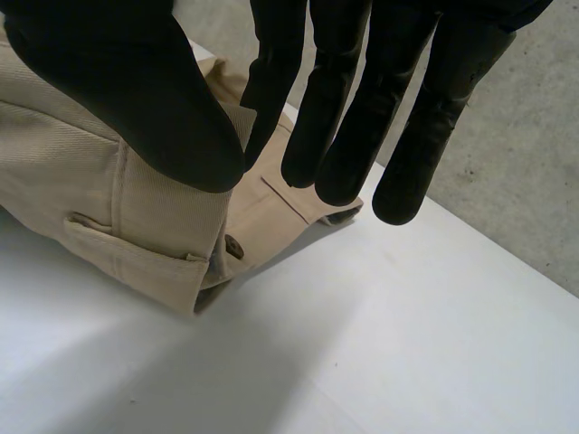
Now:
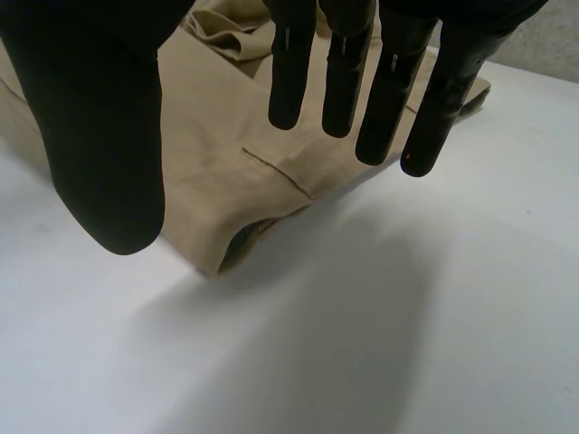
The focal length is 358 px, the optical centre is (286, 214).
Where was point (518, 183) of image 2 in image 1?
[344, 322]
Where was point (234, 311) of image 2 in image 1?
out of view
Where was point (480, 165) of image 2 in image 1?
[316, 292]
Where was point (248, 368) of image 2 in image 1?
out of view
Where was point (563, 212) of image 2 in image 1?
[371, 368]
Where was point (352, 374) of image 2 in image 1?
out of view
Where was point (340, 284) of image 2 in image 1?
out of view
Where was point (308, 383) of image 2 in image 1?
out of view
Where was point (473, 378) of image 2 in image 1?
out of view
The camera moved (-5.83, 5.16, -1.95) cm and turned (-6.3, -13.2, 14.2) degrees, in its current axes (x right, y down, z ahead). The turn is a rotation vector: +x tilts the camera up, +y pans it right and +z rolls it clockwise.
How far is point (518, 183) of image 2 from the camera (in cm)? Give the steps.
Same point in image 1: (344, 322)
Lens distortion: small
Corrected for the turn = (344, 322) rotated by (6.3, 13.2, -14.2) degrees = (452, 258)
Shift in y = 258 - 183 = 75 px
Pixels from centre = 258 - 214 = 44 px
Depth = (focal length * move down - pixels from centre * move ahead) / shift = (358 * 5.16 - 44 * (-1.95)) / 75 = (1847.28 - (-85.8)) / 75 = 1933.08 / 75 = 25.8 cm
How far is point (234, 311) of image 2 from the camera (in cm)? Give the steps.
Same point in image 1: out of view, so can't triangulate
Depth: about 14.8 cm
